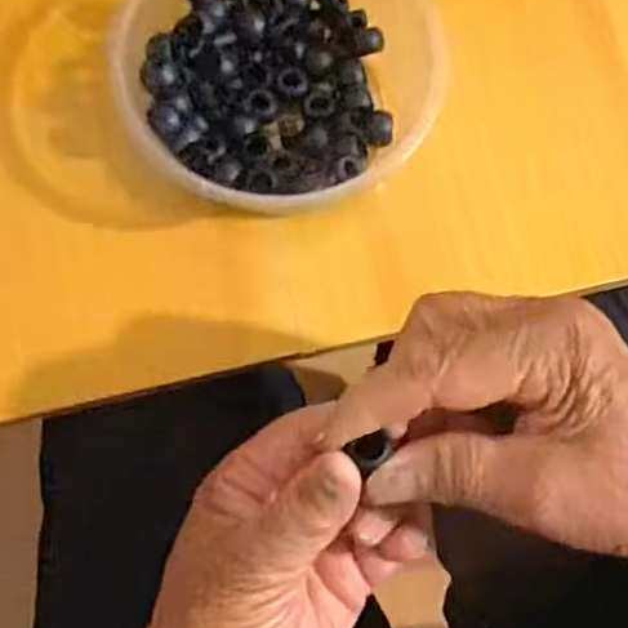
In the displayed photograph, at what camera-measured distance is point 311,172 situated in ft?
1.243

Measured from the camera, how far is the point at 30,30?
1.394ft

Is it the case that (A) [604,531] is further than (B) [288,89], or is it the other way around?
(B) [288,89]

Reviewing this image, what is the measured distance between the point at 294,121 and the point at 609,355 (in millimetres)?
212

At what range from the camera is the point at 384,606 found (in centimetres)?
42.6

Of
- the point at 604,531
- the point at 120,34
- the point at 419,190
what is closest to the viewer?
the point at 604,531

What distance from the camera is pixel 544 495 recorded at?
0.778ft

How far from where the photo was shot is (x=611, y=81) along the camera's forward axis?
0.406 metres

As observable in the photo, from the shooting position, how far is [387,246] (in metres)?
0.391

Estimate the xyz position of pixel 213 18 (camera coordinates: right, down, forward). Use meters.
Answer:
(-0.046, -0.138, 0.382)

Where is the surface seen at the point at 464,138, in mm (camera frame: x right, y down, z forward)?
(76, -88, 399)

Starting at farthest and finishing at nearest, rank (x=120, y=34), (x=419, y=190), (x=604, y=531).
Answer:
(x=419, y=190) → (x=120, y=34) → (x=604, y=531)

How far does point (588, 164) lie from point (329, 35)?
144mm

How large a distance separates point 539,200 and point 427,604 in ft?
0.727

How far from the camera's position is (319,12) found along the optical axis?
397mm

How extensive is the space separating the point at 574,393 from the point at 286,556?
106 mm

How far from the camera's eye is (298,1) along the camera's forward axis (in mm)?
393

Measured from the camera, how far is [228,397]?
42.1 centimetres

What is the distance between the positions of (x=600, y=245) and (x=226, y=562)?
231 millimetres

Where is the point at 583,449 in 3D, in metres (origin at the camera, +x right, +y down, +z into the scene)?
(0.081, 0.041, 0.238)

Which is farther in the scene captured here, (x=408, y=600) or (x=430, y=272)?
(x=408, y=600)

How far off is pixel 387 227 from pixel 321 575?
0.169 m
